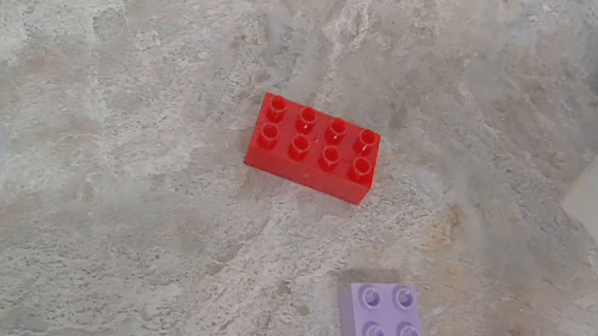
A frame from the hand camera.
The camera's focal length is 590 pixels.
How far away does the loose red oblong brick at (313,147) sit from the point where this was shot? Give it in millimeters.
284
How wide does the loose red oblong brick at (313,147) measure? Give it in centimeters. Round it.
3
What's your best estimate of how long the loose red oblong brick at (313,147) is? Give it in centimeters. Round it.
6
